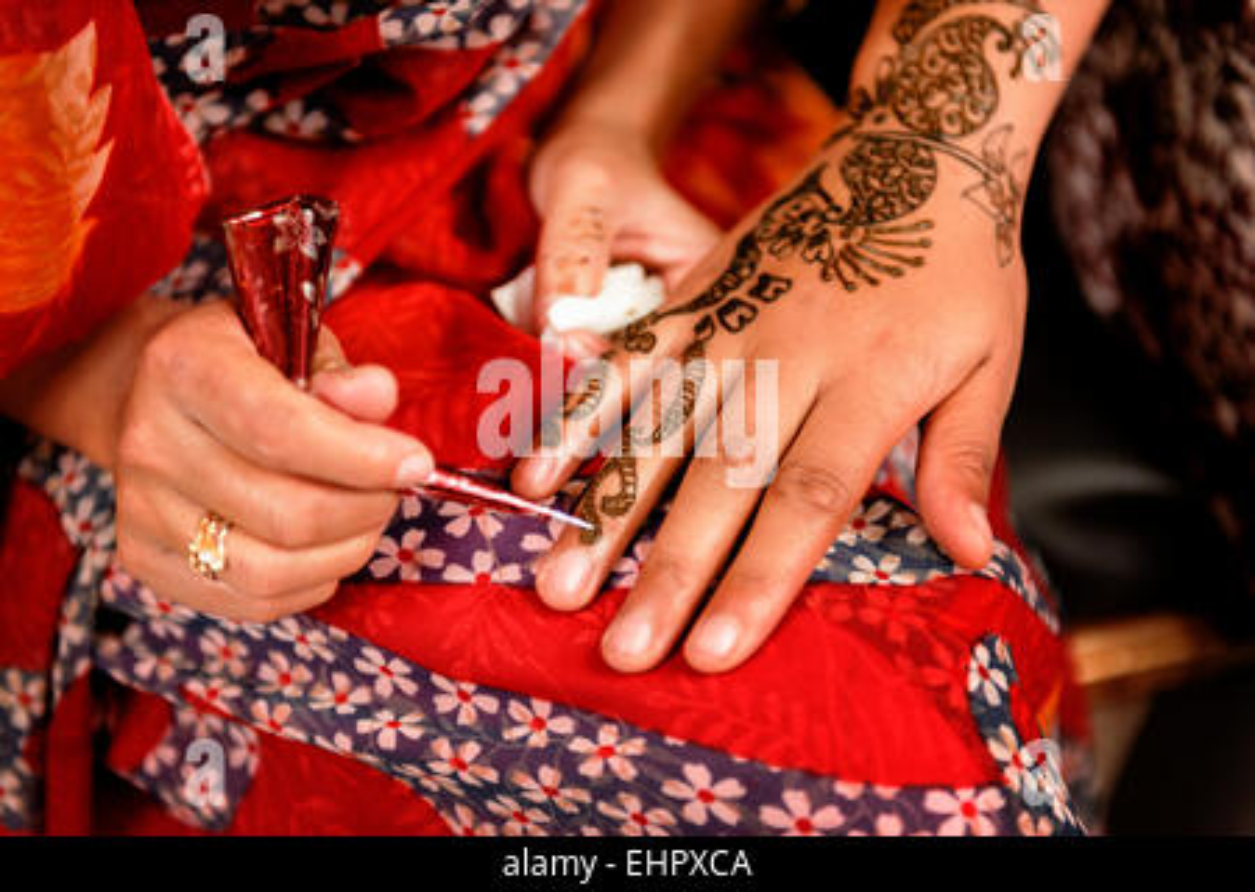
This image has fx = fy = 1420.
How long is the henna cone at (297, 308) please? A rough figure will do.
13 cm
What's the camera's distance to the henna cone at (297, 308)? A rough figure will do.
41 cm
